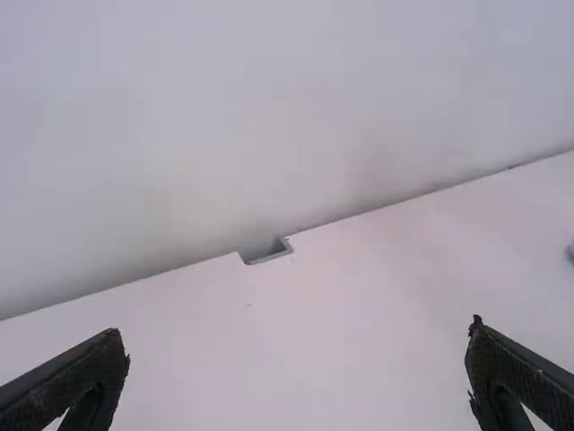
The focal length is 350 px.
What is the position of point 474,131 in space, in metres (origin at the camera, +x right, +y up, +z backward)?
(0.306, 0.148, -0.591)

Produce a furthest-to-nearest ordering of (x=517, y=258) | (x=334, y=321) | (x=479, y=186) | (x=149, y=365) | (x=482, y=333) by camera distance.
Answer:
1. (x=479, y=186)
2. (x=517, y=258)
3. (x=334, y=321)
4. (x=149, y=365)
5. (x=482, y=333)

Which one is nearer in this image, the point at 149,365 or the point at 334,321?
the point at 149,365

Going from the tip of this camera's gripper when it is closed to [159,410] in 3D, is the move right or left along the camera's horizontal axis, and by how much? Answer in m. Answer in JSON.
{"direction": "left", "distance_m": 0.112}

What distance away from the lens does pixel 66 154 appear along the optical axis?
0.313m

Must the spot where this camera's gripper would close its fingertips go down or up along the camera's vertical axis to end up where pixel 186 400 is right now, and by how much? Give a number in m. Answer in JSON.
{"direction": "down", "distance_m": 0.119}

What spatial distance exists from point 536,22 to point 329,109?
0.364 meters

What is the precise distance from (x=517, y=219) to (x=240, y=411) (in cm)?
50.3

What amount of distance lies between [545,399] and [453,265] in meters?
0.421

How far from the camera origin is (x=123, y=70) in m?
0.298

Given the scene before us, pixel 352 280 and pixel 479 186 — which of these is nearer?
pixel 352 280

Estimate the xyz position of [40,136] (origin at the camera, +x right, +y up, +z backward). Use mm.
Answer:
(-216, 71, -295)

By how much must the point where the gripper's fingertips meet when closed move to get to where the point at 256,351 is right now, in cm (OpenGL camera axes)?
(-3.8, -9.2, -24.0)

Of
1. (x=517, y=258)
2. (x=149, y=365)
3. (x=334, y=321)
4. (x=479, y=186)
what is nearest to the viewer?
(x=149, y=365)

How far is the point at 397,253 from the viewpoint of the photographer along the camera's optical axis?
465mm

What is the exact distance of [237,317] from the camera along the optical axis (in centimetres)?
36.5

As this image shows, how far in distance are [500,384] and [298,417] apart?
25.0 cm

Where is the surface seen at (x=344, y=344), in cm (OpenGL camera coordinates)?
(5.0, -12.5, -34.9)

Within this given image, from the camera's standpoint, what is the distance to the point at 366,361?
0.336 metres

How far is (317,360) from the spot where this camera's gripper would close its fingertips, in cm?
25.9

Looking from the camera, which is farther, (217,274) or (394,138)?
(394,138)

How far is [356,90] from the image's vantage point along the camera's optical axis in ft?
1.398

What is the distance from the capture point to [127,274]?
0.412 meters

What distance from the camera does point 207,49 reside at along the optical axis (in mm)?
321

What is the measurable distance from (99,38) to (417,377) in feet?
1.321

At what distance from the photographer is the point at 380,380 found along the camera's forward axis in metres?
0.321

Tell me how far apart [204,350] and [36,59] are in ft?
0.917
